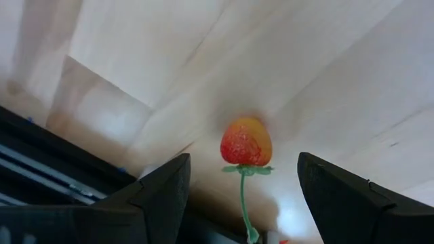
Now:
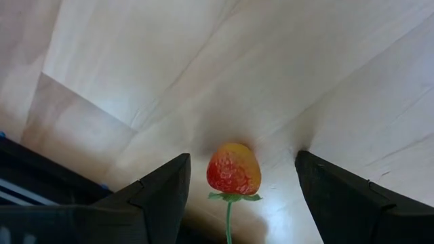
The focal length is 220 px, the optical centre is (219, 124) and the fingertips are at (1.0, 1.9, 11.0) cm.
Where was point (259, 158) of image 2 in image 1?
[270, 132]
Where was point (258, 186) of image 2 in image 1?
[269, 157]
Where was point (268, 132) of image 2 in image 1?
[276, 106]
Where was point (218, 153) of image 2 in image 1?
[232, 126]
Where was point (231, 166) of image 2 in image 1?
[244, 137]
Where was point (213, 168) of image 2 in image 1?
[227, 141]
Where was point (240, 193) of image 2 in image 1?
[253, 163]
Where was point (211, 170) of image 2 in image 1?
[225, 143]
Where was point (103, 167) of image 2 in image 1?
[121, 149]
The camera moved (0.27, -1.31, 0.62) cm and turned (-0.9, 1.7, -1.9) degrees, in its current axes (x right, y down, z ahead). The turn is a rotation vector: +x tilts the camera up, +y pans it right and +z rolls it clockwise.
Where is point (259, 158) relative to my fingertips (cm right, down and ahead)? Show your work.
In image 1: (270, 132)
Lens distortion: small
Without the rotation = (270, 132) rotated by (0.9, -1.7, 1.9) degrees = (263, 130)
Disparity in y = 130 − 158 = -28 px
Pixels from centre = 130 − 124 = 6 px
Depth = (focal length × move down − pixels from centre × move ahead) ÷ disparity = (220 × (-1.31) − 6 × 0.62) ÷ (-28) = (-288.2 − 3.72) ÷ (-28) = -291.92 ÷ (-28) = 10.4 cm
Right of the camera = (x − centre x) × depth ÷ focal length = (259 − 219) × 10.4 ÷ 220 = 1.9 cm
Down from the camera = (y − centre y) × depth ÷ focal length = (158 − 124) × 10.4 ÷ 220 = 1.6 cm
Offset = (right, down, depth) − fingertips = (1.9, 1.6, 10.4) − (1.0, 1.9, 11.0) = (0.9, -0.3, -0.6) cm
Is that point where the fingertips would close? yes
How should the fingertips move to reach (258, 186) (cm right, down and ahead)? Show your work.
In image 1: (269, 157)
Lens distortion: small
Without the rotation = (269, 157) rotated by (0.9, -1.7, 1.9) degrees = (261, 155)
Disparity in y = 155 − 186 = -31 px
Pixels from centre = 155 − 124 = 31 px
Depth = (focal length × move down − pixels from centre × move ahead) ÷ disparity = (220 × (-1.31) − 31 × 0.62) ÷ (-31) = (-288.2 − 19.22) ÷ (-31) = -307.42 ÷ (-31) = 9.9 cm
Right of the camera = (x − centre x) × depth ÷ focal length = (258 − 219) × 9.9 ÷ 220 = 1.8 cm
Down from the camera = (y − centre y) × depth ÷ focal length = (186 − 124) × 9.9 ÷ 220 = 2.8 cm
Offset = (right, down, depth) − fingertips = (1.8, 2.8, 9.9) − (1.0, 1.9, 11.0) = (0.8, 0.9, -1.1) cm
Is that point where the fingertips would close? yes
